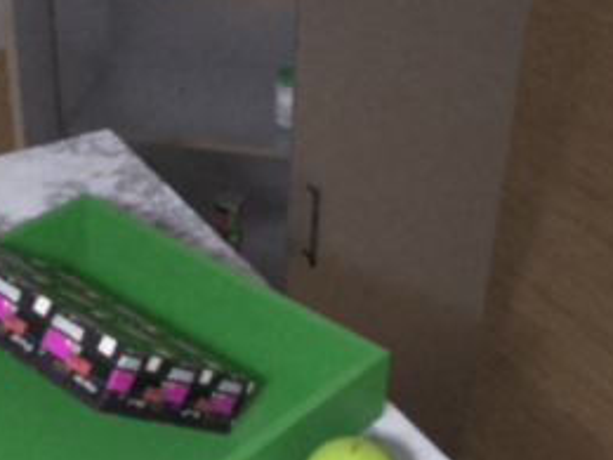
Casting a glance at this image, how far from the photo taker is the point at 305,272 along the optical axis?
7.000ft

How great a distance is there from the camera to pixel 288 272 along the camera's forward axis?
6.954 ft

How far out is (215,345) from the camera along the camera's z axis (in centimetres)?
125.7

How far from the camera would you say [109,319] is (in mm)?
1093

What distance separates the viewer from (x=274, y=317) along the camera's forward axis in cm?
120.9

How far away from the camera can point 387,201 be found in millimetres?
2125

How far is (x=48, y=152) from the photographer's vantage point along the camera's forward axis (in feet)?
5.16

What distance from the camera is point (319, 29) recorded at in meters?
1.90
